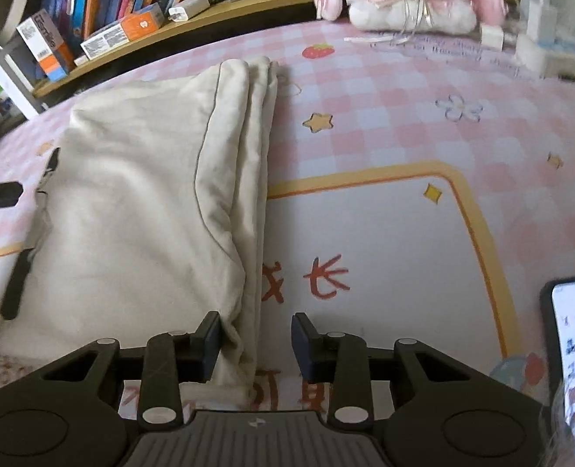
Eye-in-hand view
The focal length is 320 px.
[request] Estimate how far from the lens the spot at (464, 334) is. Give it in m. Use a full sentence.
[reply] The range from the camera to the spot at (464, 334) is 0.147 m.
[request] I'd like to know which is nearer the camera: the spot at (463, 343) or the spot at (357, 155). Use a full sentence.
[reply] Checking the spot at (463, 343) against the spot at (357, 155), the one with less depth is the spot at (463, 343).
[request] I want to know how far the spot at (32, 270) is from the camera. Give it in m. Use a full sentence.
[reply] Judging by eye, the spot at (32, 270) is 0.219 m from the camera.
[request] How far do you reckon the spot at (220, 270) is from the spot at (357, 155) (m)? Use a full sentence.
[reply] In the real scene, the spot at (220, 270) and the spot at (357, 155) are separated by 0.131 m, point to point.
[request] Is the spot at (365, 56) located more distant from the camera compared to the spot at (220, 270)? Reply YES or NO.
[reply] YES
